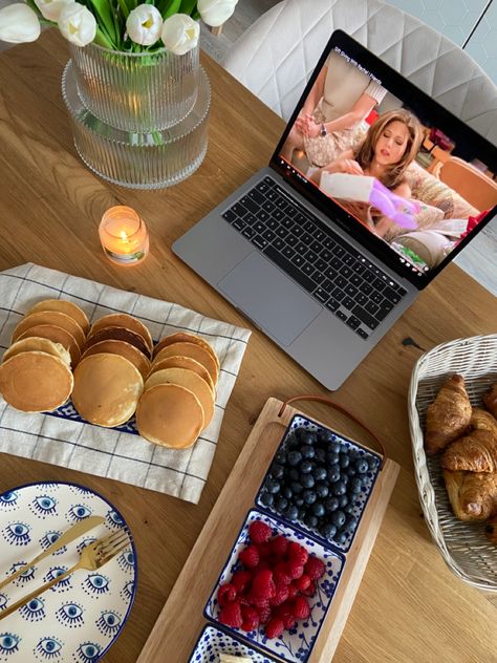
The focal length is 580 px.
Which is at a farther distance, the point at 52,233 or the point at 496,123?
the point at 496,123

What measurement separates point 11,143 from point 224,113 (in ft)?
1.42

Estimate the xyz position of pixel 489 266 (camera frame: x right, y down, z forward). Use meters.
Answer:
(0.88, -0.24, 2.11)

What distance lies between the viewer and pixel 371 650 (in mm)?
853

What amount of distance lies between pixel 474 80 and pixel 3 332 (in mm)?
1108

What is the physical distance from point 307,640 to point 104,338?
535mm

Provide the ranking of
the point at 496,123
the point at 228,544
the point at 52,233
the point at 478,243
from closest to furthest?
the point at 228,544 → the point at 52,233 → the point at 496,123 → the point at 478,243

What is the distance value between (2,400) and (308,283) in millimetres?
552

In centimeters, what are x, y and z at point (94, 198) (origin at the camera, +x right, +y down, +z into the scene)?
(-29, -25, 110)

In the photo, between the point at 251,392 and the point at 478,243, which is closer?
the point at 251,392

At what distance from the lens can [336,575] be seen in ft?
2.77

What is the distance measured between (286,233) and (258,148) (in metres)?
0.22

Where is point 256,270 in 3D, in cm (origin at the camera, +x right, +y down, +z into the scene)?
(1, -11, 106)

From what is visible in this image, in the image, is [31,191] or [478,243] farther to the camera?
[478,243]

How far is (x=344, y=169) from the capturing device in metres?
1.01

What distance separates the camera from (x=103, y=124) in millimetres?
1003

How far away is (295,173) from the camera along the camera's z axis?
1.08m

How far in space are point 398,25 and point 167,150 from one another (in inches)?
27.0

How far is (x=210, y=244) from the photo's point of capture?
3.51 feet

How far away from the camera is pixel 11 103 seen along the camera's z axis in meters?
1.16

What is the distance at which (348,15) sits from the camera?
135 centimetres

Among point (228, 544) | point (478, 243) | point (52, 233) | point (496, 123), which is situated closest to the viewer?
point (228, 544)

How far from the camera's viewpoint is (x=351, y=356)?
101cm
